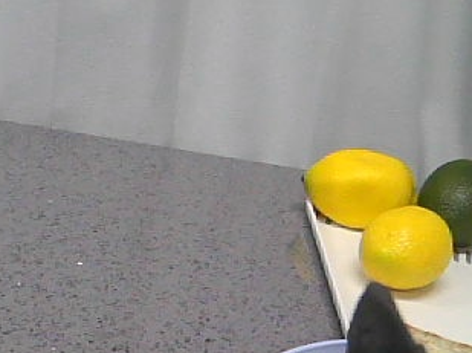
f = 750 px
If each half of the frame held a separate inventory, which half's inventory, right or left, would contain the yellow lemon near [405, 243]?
right
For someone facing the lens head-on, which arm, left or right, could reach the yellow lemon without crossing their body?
left
